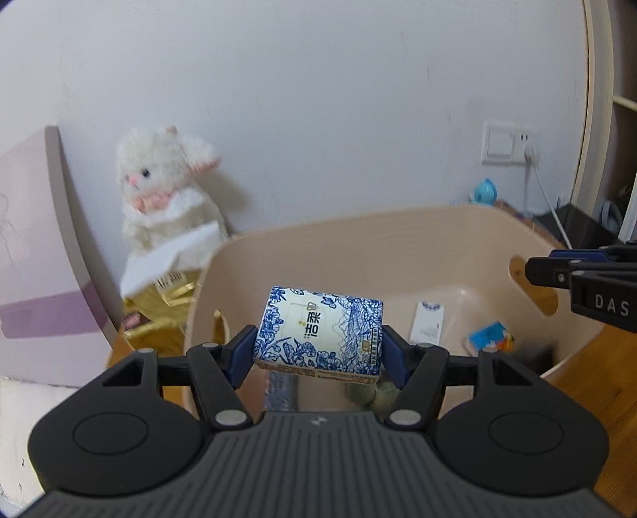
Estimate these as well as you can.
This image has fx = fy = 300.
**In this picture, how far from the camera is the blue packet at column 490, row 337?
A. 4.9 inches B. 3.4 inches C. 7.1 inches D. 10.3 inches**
D

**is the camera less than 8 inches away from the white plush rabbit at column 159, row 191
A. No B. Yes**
A

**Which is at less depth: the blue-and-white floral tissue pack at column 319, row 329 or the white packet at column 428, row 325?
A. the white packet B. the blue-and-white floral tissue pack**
B

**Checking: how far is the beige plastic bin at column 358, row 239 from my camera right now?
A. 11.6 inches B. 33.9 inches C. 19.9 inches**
A

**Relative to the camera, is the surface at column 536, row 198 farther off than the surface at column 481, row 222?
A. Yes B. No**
A

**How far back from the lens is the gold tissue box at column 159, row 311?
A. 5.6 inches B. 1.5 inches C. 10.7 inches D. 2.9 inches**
C

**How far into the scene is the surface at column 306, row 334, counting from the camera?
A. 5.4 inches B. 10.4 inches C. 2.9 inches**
A

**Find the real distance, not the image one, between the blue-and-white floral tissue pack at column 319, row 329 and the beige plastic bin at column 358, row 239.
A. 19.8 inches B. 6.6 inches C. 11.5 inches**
B

